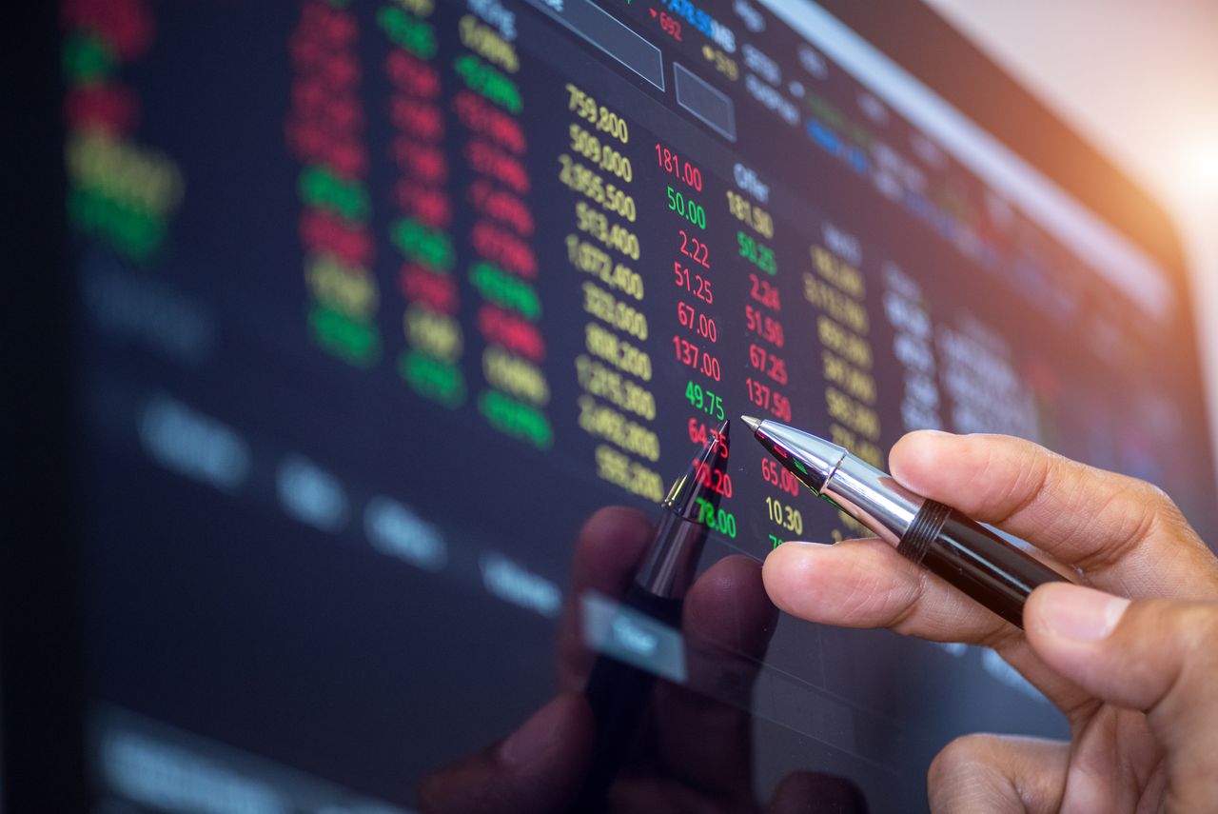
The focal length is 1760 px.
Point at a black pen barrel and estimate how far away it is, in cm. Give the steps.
Position in the image: (974, 560)
Edge pixels: (912, 523), (1031, 592)
Apparent size = sqrt((1031 - 912)^2 + (592 - 523)^2) = 138 px
Real size ≈ 2.5 cm
Depth = focal length * real size / apparent size = 1760 * 2.5 / 138 = 31.9 cm
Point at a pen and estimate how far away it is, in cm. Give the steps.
Position in the image: (910, 521)
Edge pixels: (742, 418), (1027, 593)
Apparent size = sqrt((1027 - 742)^2 + (593 - 418)^2) = 334 px
Real size ≈ 6.0 cm
Depth = focal length * real size / apparent size = 1760 * 6.0 / 334 = 31.6 cm
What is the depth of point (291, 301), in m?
0.279
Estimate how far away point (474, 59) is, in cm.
32.3
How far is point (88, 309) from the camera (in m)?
0.259
